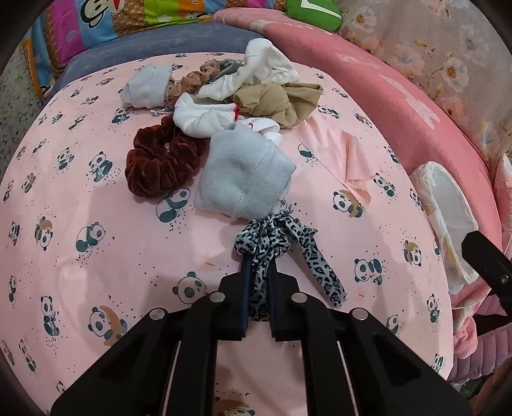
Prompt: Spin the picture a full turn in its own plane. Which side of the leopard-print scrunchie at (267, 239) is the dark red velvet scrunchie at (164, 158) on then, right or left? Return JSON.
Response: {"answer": "left"}

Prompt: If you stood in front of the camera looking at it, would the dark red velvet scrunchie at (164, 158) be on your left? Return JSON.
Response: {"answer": "no"}

